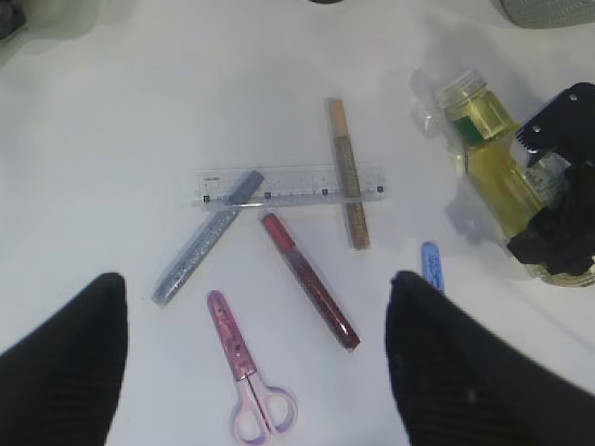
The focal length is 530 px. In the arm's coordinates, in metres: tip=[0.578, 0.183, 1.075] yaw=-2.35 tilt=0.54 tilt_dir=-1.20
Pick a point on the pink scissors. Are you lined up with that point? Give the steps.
Pink scissors: at (246, 365)
Where the gripper would land: (158, 255)
Gap right in the picture ≈ 0.069 m
Gap up in the picture ≈ -0.083 m
Picture right, in the arm's axes = (cos(yaw), sin(yaw)) = (cos(-2.35), sin(-2.35)) = (-0.703, -0.711)
Picture up, in the arm's axes = (-sin(yaw), cos(yaw)) = (0.711, -0.703)
Move = gap right × picture right + gap up × picture up = 0.069 × (-0.703, -0.711) + (-0.083) × (0.711, -0.703) = (-0.108, 0.009) m
Goal = tip + move = (0.578, 0.183) + (-0.108, 0.009) = (0.470, 0.192) m
Length of the move = √((-0.108)² + 0.009²) = 0.108 m
Lined up (within 0.02 m)? 0.108 ≥ 0.02, so no
